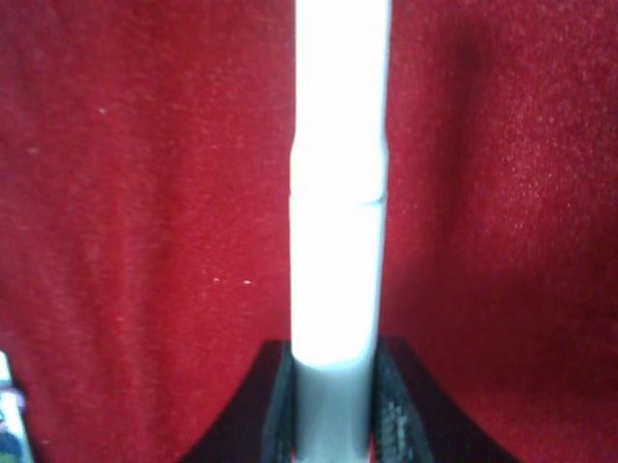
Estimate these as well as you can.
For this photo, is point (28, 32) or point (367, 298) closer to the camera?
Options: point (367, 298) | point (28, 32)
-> point (367, 298)
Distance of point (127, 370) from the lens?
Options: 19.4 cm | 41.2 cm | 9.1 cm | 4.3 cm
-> 19.4 cm
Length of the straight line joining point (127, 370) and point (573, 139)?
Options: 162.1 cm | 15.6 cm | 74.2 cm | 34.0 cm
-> 15.6 cm
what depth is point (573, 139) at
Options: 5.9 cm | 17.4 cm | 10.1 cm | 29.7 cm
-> 17.4 cm
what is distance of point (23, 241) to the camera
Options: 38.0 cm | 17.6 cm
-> 17.6 cm
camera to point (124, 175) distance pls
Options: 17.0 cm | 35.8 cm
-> 17.0 cm
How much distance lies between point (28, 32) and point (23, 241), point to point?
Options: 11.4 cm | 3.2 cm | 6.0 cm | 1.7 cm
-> 6.0 cm
